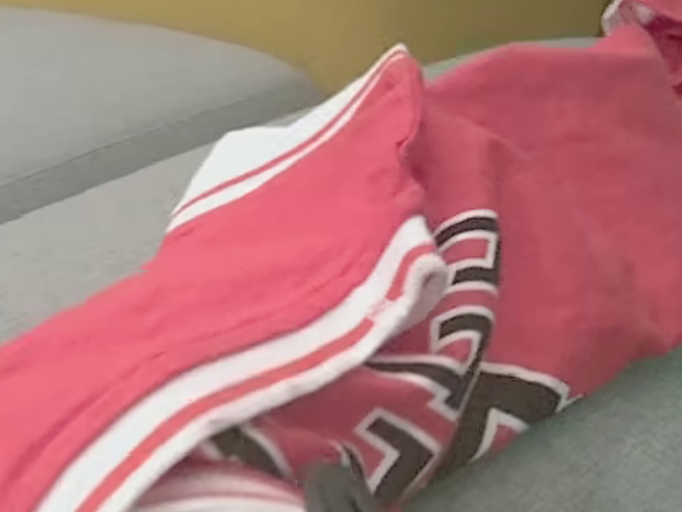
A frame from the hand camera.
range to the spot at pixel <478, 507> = 19.9 cm.
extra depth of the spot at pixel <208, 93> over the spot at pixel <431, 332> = 51.4 cm.
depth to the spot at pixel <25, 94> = 65.4 cm.
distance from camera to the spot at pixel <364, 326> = 17.0 cm.
